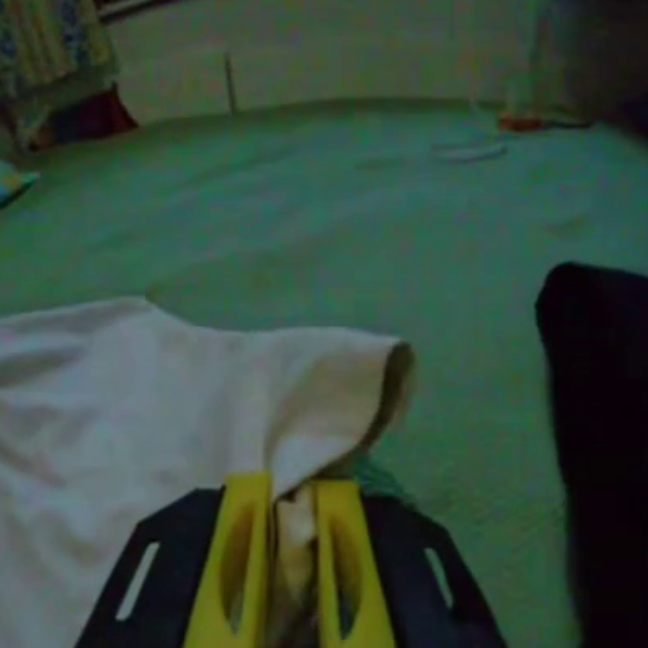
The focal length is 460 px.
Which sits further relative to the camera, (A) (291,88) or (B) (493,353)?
(A) (291,88)

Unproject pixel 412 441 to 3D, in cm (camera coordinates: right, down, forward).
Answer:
(5.5, 7.0, 27.3)

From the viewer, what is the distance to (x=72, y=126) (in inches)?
58.42

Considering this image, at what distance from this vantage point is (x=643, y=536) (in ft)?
0.539

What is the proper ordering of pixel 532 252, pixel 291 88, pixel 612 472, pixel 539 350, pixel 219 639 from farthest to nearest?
pixel 291 88 → pixel 532 252 → pixel 539 350 → pixel 612 472 → pixel 219 639

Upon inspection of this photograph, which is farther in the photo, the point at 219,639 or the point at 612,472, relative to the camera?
the point at 612,472

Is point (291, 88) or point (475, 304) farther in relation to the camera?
point (291, 88)

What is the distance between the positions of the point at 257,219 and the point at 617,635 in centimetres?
57.0

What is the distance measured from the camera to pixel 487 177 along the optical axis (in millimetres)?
696

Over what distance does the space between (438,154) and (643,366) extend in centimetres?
67.6

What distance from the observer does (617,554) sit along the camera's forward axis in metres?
0.172

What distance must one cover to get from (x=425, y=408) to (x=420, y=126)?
2.922 feet

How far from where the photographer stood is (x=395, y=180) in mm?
691

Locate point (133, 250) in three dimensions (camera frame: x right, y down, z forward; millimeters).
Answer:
(-243, -107, 583)

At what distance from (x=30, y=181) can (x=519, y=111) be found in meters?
1.228

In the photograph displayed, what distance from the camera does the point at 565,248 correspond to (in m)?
0.483

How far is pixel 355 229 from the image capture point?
0.542 metres

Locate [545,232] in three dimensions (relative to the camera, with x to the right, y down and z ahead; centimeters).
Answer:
(25.5, -12.1, 51.9)

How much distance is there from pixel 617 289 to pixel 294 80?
4.481 feet

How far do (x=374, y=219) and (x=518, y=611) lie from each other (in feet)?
1.516

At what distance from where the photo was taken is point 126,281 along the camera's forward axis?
0.506 meters

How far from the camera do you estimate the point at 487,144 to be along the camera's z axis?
871 millimetres

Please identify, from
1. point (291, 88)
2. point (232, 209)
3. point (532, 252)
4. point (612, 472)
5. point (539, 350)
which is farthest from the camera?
point (291, 88)
